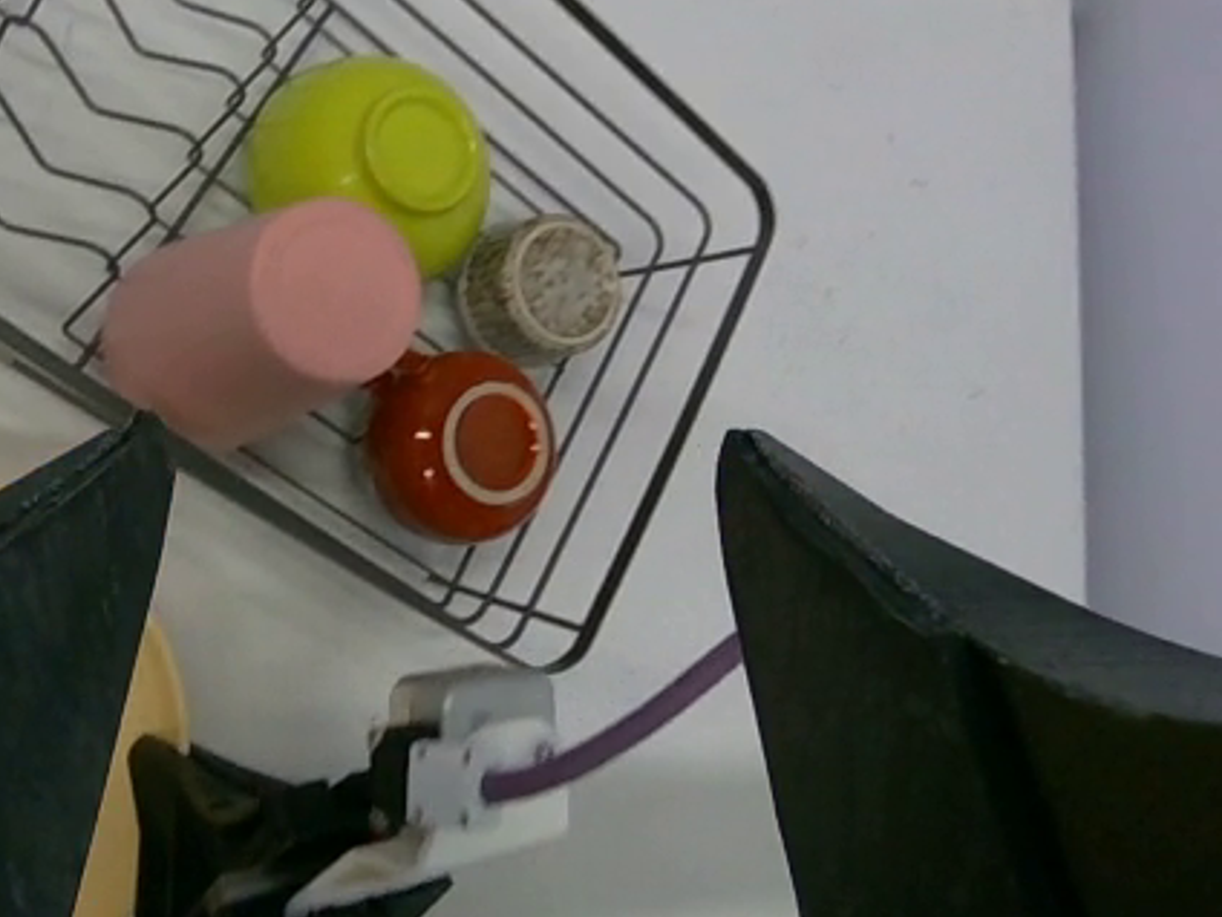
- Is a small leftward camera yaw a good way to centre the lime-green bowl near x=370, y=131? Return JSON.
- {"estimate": "yes"}
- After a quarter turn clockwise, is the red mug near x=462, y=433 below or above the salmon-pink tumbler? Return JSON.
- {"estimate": "below"}
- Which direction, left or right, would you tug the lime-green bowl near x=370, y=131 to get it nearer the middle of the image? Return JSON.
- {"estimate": "right"}
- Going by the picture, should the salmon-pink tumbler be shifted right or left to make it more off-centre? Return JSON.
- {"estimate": "left"}
